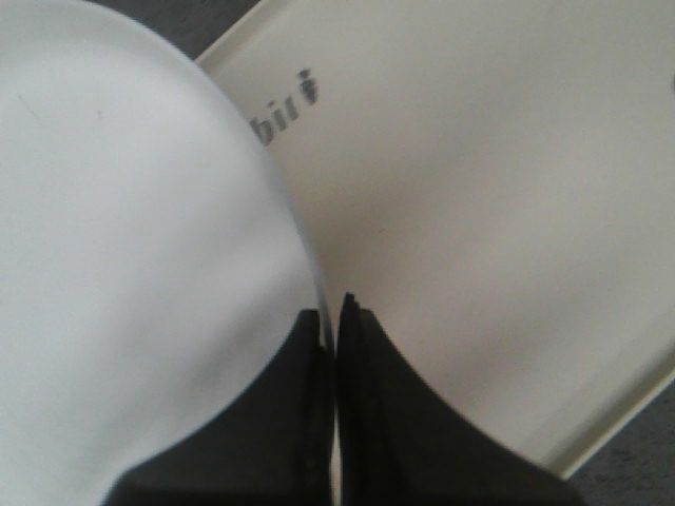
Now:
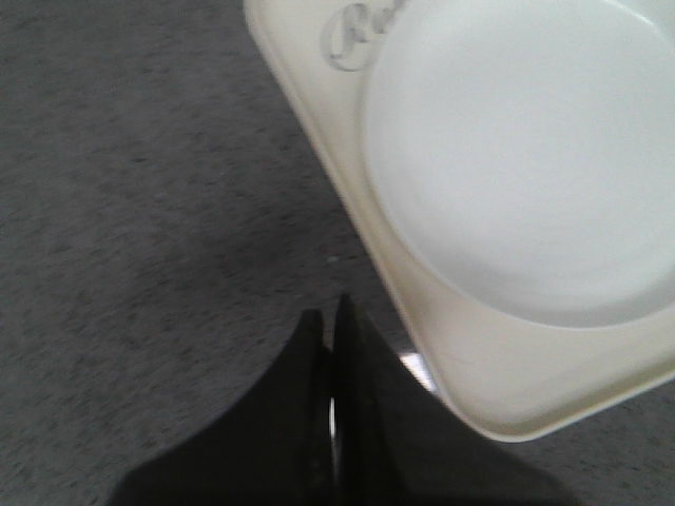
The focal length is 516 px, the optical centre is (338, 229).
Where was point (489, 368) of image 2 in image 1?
hidden
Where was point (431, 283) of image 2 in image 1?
hidden
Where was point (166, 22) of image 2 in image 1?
hidden
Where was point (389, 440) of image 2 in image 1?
on the gripper
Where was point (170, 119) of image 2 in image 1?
hidden
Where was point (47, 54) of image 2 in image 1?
out of view
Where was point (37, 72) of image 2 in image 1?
out of view
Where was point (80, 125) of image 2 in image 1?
out of view
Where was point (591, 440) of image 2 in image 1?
out of view
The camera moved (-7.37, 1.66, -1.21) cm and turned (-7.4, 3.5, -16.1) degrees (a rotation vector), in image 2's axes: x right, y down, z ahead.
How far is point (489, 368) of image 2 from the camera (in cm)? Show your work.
Match in image 1: hidden, so can't triangulate
Depth by eye ~ 25.4 cm
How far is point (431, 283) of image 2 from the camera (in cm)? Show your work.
Match in image 1: hidden, so can't triangulate
Depth by eye ~ 25.8 cm
